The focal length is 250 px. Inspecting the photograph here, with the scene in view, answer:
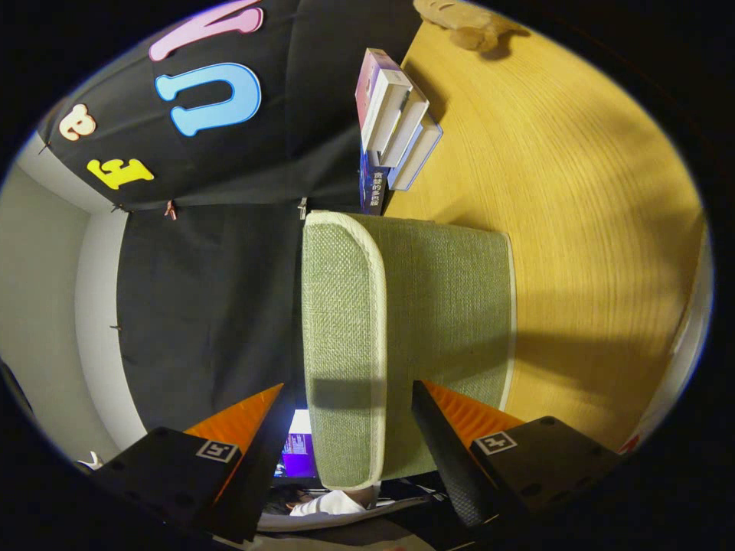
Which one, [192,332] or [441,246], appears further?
[192,332]

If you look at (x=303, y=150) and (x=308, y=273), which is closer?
(x=308, y=273)

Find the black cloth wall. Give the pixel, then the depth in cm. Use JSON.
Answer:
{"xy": [207, 306], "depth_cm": 95.5}

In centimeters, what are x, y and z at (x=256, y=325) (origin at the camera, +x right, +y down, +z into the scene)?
(-47.4, 24.3, 97.7)

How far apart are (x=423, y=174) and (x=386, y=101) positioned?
15.0cm

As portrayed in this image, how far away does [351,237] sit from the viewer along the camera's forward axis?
14.6 centimetres

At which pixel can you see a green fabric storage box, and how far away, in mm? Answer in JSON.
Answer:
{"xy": [446, 306], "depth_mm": 179}

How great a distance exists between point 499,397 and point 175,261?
1319 mm

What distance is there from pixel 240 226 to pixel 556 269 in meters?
1.151

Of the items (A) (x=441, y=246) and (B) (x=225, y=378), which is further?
(B) (x=225, y=378)

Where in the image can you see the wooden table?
(583, 190)

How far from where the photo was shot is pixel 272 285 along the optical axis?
1007 millimetres

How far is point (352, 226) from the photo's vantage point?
0.144 meters

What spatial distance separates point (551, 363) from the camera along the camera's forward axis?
0.147 metres

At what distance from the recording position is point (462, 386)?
0.177 meters

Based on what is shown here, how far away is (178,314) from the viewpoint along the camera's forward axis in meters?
0.923

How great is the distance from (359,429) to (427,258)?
144 mm

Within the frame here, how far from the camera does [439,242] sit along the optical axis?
0.598ft

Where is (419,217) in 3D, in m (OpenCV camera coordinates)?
(0.084, -0.106, 0.385)

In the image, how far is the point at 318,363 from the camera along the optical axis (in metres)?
0.140
